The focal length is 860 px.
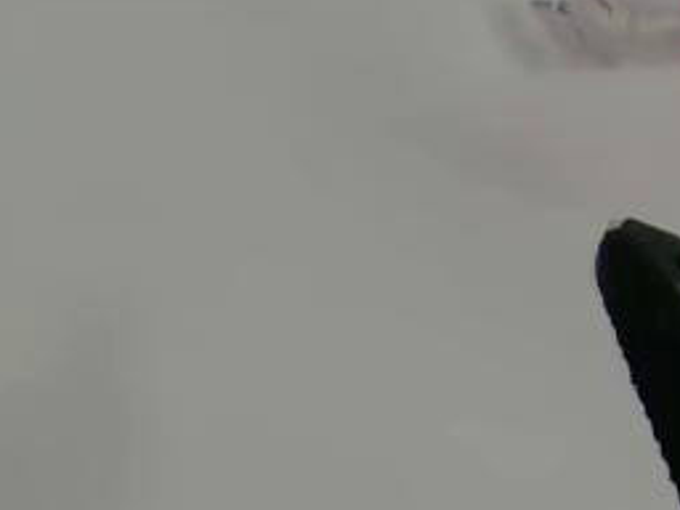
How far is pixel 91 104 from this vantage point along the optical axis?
0.42 metres

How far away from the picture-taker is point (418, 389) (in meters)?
0.31

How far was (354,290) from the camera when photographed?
1.121ft

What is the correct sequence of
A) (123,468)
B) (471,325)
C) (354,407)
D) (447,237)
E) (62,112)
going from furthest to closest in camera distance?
(62,112) > (447,237) > (471,325) > (354,407) > (123,468)

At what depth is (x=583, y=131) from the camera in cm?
43.3

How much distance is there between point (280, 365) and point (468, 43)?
0.25 meters

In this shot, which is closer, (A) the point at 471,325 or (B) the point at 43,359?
(B) the point at 43,359

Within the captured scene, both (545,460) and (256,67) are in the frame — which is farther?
(256,67)

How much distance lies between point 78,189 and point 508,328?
0.625 feet

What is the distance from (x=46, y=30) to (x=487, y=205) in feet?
0.88

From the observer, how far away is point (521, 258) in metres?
0.36

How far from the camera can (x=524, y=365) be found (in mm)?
322

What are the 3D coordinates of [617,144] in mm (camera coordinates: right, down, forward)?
(126, -51, 427)

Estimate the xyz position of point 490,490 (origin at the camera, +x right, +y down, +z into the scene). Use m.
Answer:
(0.046, 0.074, 0.282)

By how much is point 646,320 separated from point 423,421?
0.20 meters

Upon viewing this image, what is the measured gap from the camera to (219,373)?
0.997 feet

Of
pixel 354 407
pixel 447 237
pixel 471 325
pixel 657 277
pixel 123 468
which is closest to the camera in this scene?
pixel 657 277

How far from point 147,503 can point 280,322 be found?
0.295 ft

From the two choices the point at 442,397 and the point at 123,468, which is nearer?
the point at 123,468

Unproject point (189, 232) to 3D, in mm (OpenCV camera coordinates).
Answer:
(-64, -10, 359)

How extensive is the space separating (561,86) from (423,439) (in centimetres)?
23.9

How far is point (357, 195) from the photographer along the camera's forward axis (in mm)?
385

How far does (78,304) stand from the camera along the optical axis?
322 millimetres
